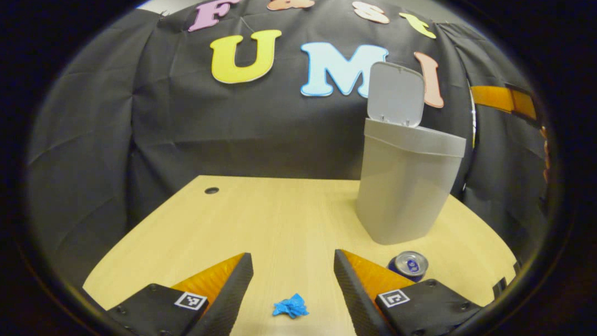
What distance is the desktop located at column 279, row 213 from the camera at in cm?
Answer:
48.4 cm.
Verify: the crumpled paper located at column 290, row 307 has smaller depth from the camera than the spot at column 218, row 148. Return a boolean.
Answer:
True
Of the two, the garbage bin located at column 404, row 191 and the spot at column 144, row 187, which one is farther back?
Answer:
The spot at column 144, row 187.
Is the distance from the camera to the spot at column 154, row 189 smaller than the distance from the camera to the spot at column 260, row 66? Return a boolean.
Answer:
False
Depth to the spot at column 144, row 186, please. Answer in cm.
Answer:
72.6 cm.
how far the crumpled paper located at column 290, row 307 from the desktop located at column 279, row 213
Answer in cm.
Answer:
31.1 cm.
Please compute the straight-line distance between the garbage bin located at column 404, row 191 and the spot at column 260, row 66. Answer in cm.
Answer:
70.2 cm.
